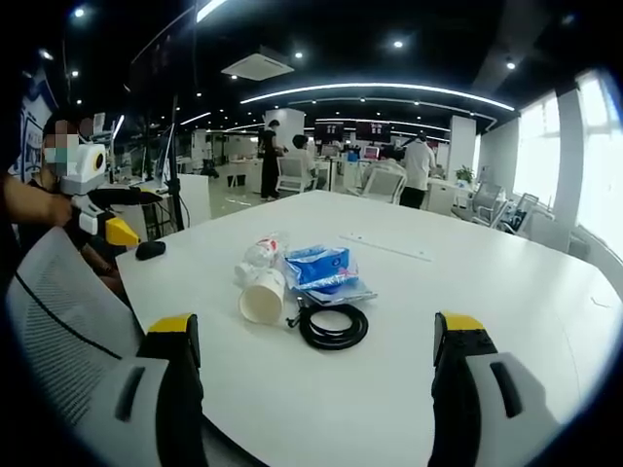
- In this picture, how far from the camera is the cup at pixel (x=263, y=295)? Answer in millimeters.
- around 280 mm
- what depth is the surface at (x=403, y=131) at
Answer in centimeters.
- around 499.1 cm
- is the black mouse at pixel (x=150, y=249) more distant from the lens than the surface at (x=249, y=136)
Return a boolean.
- false
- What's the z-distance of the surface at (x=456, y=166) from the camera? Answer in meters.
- around 4.238 m
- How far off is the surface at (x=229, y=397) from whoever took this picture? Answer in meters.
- around 0.166 m
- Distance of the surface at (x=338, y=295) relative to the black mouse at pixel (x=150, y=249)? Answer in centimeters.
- around 50.0 cm
